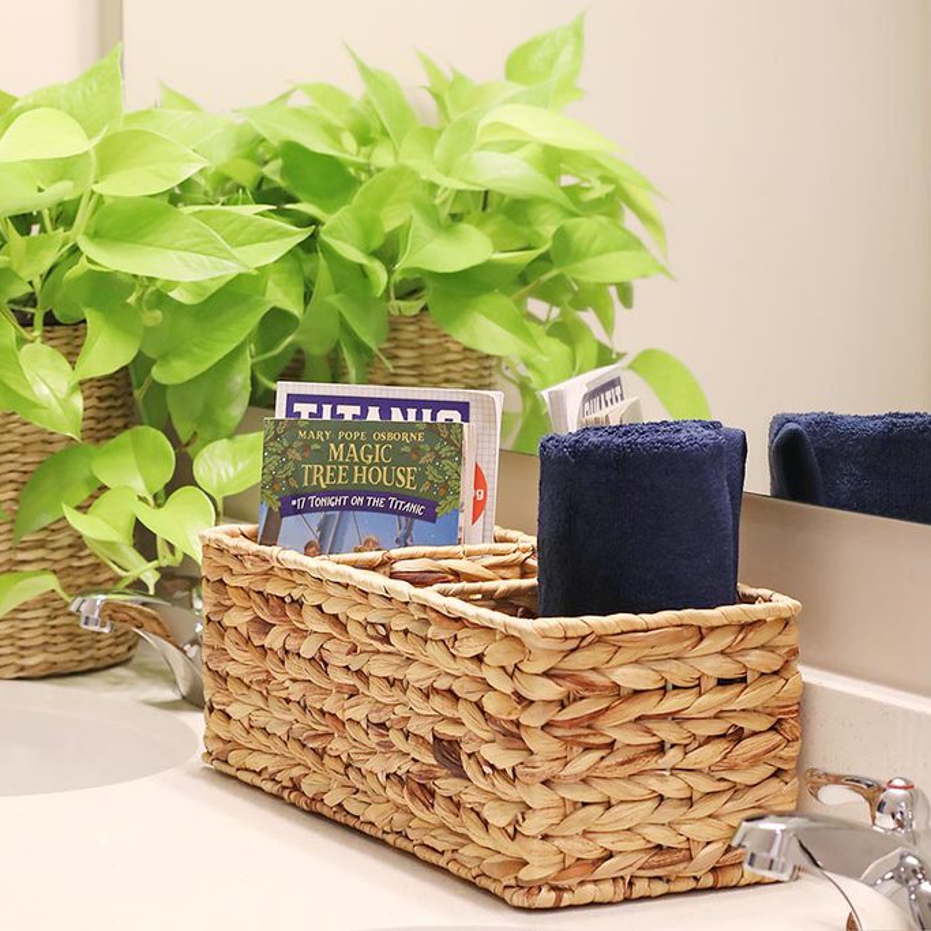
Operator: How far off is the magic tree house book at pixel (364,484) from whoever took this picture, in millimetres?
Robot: I'd say 1589 millimetres.
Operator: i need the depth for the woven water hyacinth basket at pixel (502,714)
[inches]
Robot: Depth: 53.6 inches.
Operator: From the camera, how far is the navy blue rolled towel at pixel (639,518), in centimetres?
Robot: Estimated at 137.6 centimetres.
